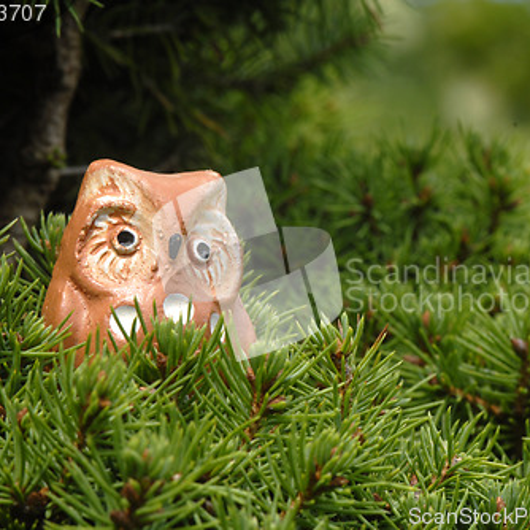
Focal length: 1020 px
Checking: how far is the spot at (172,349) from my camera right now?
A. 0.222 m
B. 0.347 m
A. 0.222 m
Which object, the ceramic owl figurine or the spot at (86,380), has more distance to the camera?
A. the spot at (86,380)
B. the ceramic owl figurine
B. the ceramic owl figurine
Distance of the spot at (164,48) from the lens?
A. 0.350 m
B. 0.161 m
A. 0.350 m
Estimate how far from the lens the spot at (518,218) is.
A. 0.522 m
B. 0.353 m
B. 0.353 m
